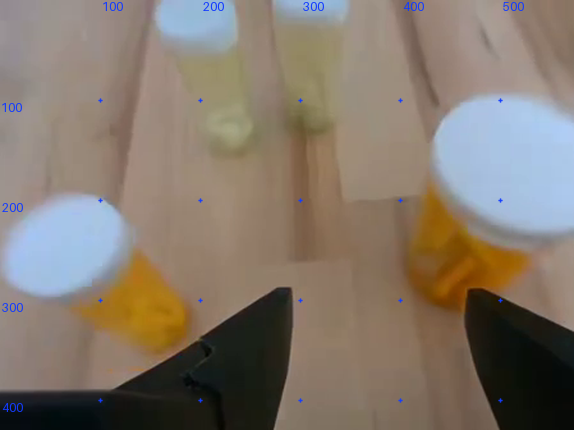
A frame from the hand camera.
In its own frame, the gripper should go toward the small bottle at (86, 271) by 3 inches to the left and 1 inch up.
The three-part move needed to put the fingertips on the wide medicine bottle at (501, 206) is 1 inch to the right, 1 inch up and 0 inches back.
